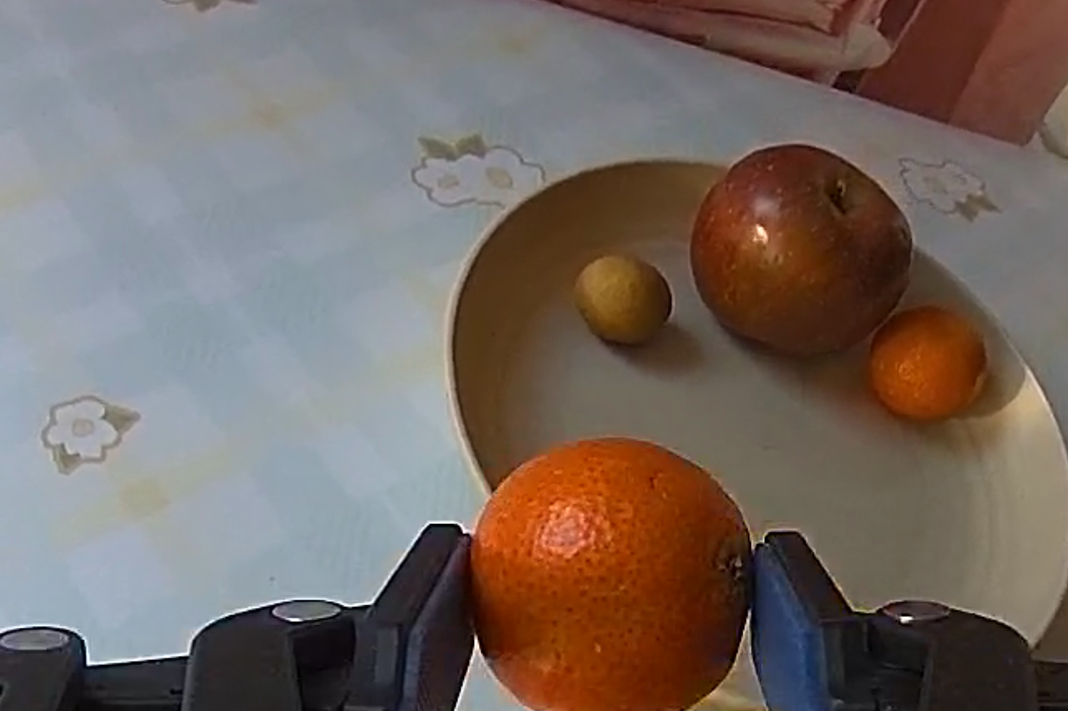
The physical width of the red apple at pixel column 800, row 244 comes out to 6.5 cm.
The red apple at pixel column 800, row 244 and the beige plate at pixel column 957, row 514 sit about 9.9 cm from each other.
